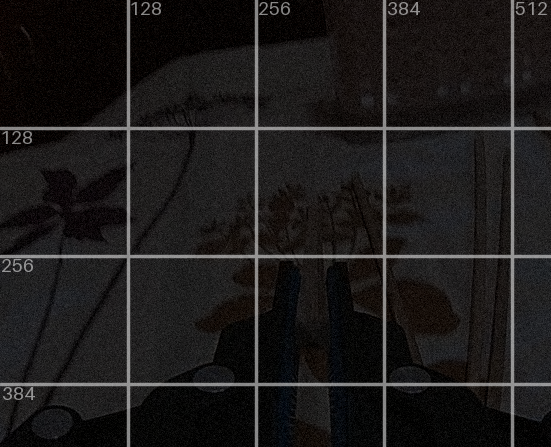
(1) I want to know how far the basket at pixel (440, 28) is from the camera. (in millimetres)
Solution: 327 millimeters.
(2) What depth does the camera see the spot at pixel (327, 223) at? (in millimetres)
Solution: 318 millimeters.
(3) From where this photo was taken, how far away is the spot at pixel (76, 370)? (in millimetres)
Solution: 255 millimeters.
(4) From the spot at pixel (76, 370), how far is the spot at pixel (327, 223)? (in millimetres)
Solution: 172 millimeters.
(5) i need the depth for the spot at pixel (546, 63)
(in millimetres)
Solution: 356 millimeters.
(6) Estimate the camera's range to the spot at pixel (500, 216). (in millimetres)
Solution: 292 millimeters.
